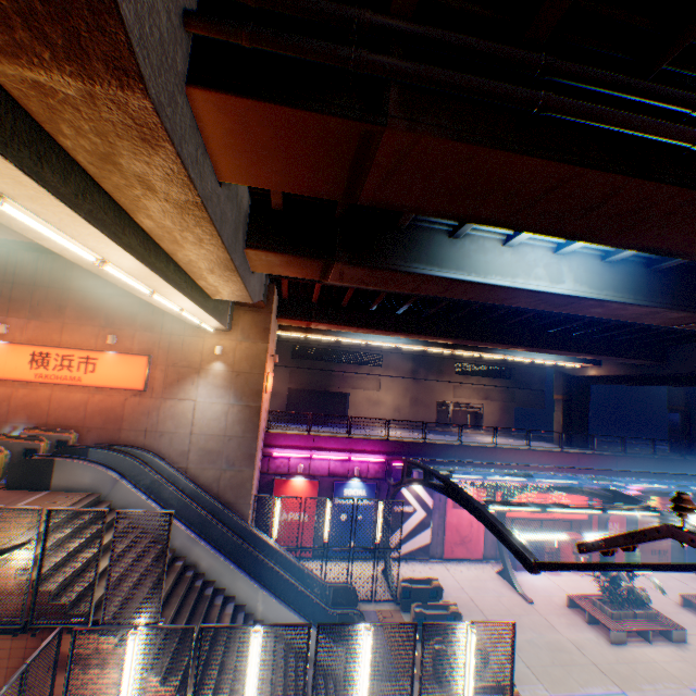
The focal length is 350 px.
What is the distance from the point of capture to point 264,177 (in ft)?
19.7

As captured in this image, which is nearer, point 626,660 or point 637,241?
point 637,241

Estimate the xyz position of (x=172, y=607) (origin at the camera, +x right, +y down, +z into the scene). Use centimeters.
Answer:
(-477, 705, 946)

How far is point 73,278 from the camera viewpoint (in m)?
15.8

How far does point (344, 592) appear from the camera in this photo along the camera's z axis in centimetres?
1605

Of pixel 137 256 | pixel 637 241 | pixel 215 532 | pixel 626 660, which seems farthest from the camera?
pixel 626 660

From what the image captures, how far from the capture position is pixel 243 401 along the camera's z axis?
16531mm

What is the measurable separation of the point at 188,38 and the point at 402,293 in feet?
49.3

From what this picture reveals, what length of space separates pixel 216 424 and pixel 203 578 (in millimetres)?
6424

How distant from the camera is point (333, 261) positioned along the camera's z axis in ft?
32.6

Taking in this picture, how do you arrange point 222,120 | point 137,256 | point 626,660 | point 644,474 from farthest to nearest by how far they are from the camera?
point 644,474, point 626,660, point 137,256, point 222,120

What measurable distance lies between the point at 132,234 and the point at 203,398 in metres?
11.4

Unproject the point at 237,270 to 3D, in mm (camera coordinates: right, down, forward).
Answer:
(-2773, -1953, 8742)

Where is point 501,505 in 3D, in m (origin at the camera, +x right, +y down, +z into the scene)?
(5.14, 5.25, 11.62)

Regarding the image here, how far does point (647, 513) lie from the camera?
12.2 m

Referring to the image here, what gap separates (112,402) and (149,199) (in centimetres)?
1356

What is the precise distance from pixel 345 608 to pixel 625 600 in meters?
13.8

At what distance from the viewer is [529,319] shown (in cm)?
2202

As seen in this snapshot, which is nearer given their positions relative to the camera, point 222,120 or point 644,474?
point 222,120

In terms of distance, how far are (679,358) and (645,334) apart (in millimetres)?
3309

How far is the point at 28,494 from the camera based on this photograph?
35.1 feet

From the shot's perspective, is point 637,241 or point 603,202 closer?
point 603,202

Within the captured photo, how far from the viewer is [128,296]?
52.9ft
